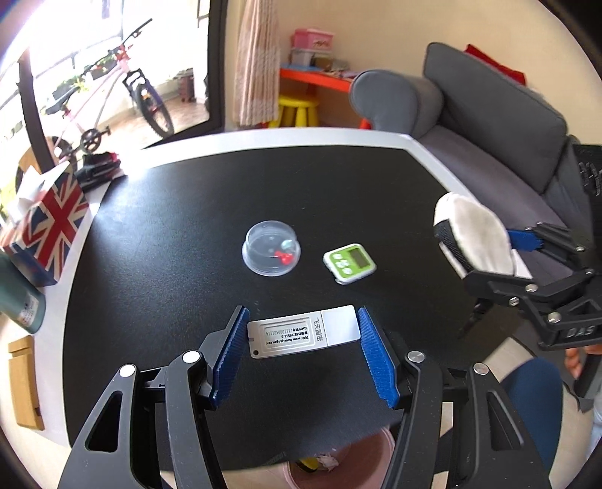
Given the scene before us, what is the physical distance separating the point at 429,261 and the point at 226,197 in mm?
281

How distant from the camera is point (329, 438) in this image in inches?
5.57

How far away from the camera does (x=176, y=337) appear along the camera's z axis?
178 millimetres

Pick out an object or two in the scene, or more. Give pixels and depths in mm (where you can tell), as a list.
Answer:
- clear dome lid (271, 248)
- flag-print tissue box (49, 225)
- counter (376, 181): 359 mm
- green timer (349, 262): 241 mm
- silver card-like tag (304, 331): 111 mm

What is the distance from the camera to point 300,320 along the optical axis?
114 millimetres

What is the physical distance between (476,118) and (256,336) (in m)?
1.163

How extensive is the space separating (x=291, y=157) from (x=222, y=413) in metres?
0.377

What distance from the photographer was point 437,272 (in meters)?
0.255

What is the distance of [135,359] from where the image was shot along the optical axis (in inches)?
6.16

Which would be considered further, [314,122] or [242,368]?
[314,122]

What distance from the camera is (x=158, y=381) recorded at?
0.207 ft

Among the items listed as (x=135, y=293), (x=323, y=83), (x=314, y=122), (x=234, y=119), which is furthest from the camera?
(x=314, y=122)

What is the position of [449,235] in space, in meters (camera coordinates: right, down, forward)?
(0.095, -0.013, 0.129)

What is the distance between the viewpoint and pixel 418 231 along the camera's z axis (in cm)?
29.6

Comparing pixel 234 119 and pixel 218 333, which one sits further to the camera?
pixel 234 119

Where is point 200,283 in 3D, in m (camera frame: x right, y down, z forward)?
(-0.103, 0.027, 0.215)

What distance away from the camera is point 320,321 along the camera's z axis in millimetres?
114

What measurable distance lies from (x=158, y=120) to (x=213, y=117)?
0.435 metres
